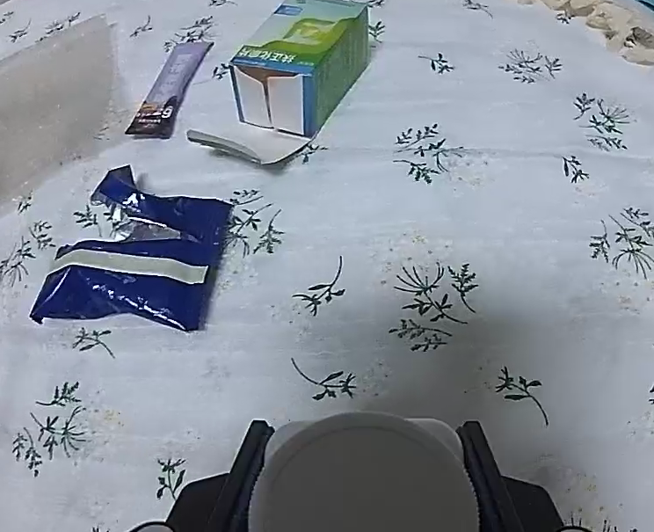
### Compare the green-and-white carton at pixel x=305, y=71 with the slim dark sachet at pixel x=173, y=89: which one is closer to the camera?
The green-and-white carton

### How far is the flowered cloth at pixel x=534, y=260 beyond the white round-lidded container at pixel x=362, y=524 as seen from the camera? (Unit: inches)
6.3 inches

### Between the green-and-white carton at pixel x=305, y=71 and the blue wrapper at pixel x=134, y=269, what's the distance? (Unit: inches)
4.9 inches

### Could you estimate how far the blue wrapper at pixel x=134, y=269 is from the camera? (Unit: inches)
9.4 inches

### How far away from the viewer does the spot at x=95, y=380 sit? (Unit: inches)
9.0 inches

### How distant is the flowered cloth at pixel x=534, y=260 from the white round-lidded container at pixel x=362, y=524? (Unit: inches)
7.5 inches

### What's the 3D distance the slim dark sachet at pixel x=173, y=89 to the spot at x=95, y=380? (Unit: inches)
7.5 inches

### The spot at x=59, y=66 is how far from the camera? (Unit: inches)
14.6 inches

